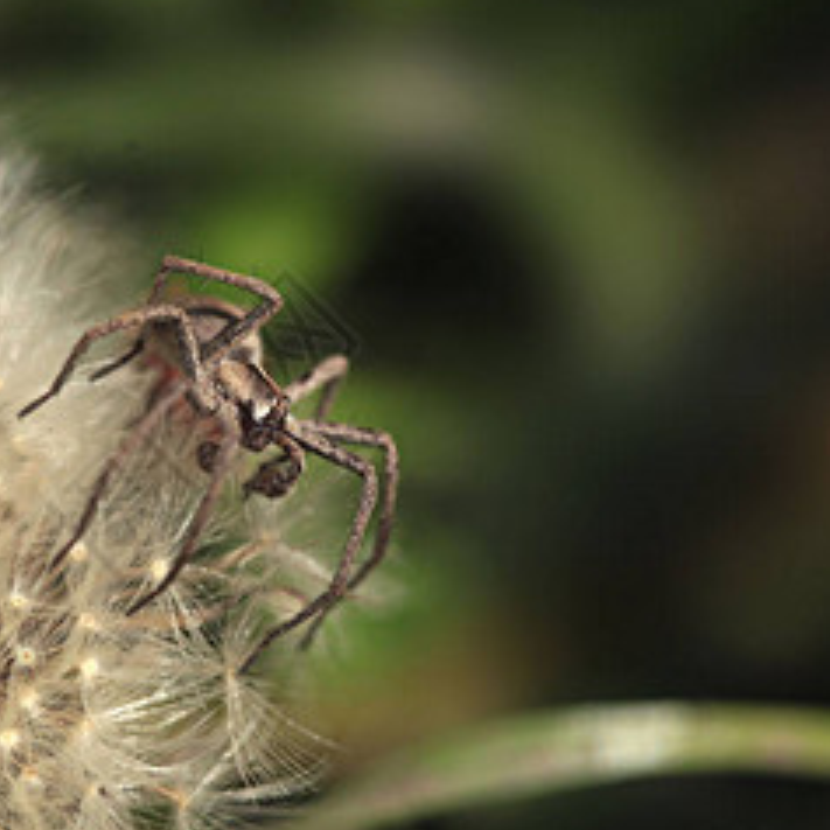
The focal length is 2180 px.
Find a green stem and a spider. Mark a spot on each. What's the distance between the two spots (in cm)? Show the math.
Green stem: at (618, 754), depth ≈ 11.9 cm
Spider: at (239, 418), depth ≈ 9.7 cm
Gap across the image ≈ 2.8 cm
Depth gap = 11.9 - 9.7 = 2.2 cm
Total distance = sqrt(gap across the image^2 + depth gap^2) = sqrt(2.8^2 + 2.2^2) = 3.6 cm
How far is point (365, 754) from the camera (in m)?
0.121
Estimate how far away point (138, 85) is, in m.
0.127
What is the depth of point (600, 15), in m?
0.133
